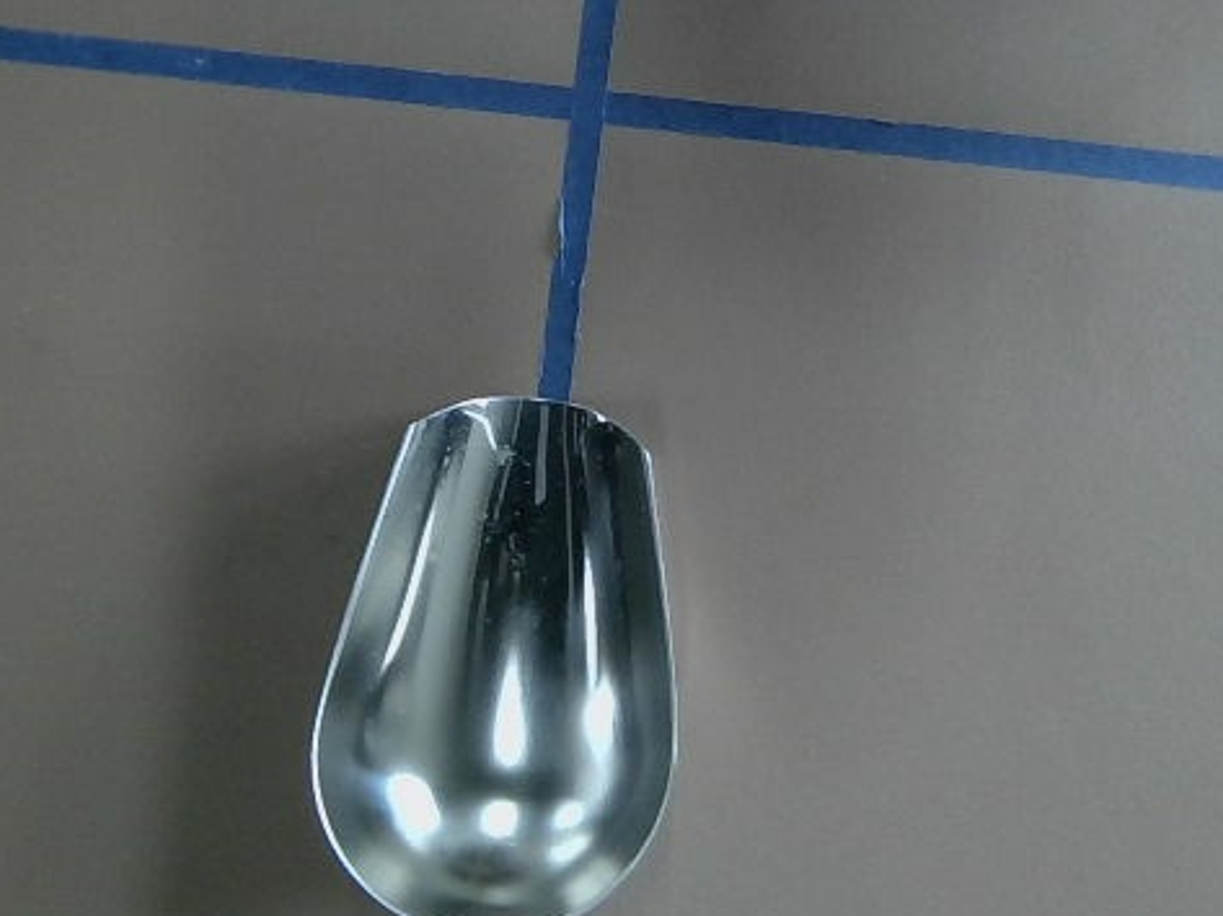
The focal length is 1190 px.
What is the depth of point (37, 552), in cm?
36.5
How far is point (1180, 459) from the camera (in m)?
0.36
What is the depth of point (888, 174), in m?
0.36
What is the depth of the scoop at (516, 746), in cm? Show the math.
True size ≈ 9.8 cm
Endpoints: (314, 746), (673, 746)
Size in pixels = 673 − 314 = 359 px
Distance = focal length × true size / size in pixels = 1190 × 9.8 / 359 = 32.5 cm
